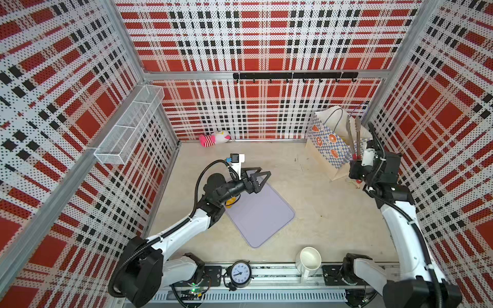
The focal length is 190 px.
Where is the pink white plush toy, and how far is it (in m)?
(222, 136), 1.160 m
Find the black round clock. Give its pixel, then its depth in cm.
(238, 275), 72.8 cm
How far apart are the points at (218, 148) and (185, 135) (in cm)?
24.5
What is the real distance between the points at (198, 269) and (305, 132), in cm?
98.3
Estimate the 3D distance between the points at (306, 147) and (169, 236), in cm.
92.9
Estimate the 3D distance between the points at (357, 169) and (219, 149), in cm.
80.4
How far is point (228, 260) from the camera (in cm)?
79.7
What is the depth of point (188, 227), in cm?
51.6
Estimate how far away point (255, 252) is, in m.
0.81
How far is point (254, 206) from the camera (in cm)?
92.0
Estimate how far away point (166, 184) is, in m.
1.04
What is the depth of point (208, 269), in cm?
75.6
